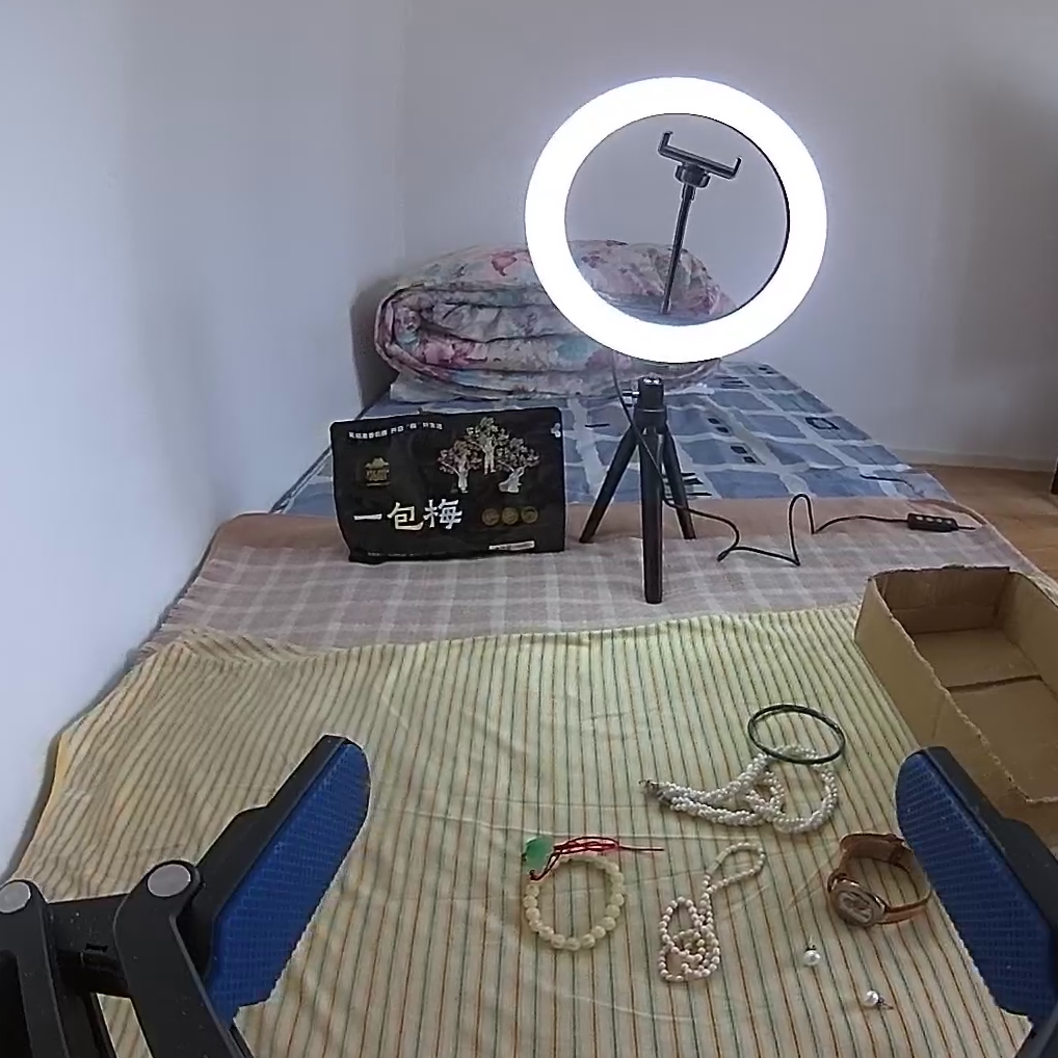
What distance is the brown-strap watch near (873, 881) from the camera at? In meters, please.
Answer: The brown-strap watch near (873, 881) lies at roughly 0.319 m from the camera.
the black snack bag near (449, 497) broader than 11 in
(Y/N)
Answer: N
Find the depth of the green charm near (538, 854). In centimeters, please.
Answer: The distance from the camera to the green charm near (538, 854) is 33.3 cm.
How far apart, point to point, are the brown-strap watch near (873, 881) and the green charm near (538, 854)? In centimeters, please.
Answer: Between the brown-strap watch near (873, 881) and the green charm near (538, 854), the distance is 19.4 cm.
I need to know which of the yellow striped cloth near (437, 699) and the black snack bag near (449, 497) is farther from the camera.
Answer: Of the yellow striped cloth near (437, 699) and the black snack bag near (449, 497), the more remote from the camera is the black snack bag.
